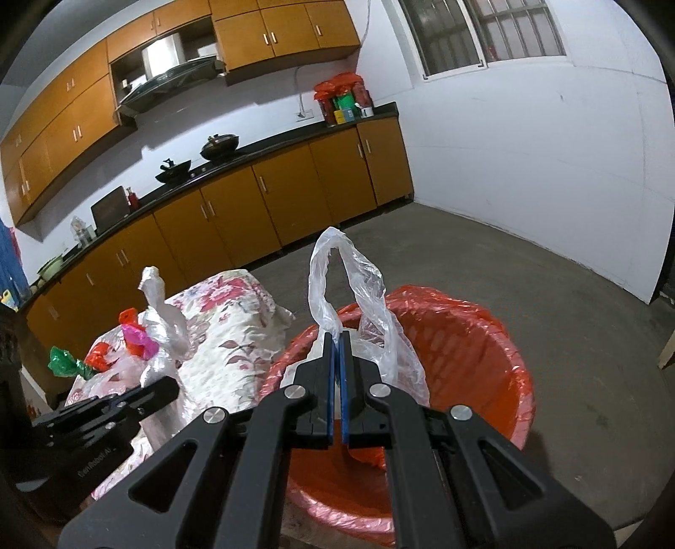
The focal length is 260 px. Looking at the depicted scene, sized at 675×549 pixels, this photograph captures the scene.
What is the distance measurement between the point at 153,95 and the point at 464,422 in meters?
2.332

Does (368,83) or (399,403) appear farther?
(368,83)

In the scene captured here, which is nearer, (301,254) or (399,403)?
(399,403)

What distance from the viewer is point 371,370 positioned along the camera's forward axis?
0.094 meters

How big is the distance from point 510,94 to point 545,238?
30.40 inches

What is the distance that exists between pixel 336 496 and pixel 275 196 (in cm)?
172.1

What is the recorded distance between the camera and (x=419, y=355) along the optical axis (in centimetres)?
35.1

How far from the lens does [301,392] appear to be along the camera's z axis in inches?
3.02

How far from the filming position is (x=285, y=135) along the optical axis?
6.553 ft

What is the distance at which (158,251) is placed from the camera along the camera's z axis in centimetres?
149.8

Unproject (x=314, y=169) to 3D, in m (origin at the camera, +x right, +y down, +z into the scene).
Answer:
(-0.158, -0.723, 1.703)

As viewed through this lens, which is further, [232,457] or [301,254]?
[301,254]

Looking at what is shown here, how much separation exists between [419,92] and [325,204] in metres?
1.072

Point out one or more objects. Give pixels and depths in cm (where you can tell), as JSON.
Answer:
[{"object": "green scrap", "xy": [63, 363]}, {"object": "clear plastic bag", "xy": [371, 321]}, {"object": "red-lined bin", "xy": [485, 346], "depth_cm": 25.3}]

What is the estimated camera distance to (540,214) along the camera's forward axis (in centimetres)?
101.6

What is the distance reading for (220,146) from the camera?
153.3cm

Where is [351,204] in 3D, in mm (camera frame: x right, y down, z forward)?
(111, -526, 1908)

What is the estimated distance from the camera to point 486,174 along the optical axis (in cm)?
126.8
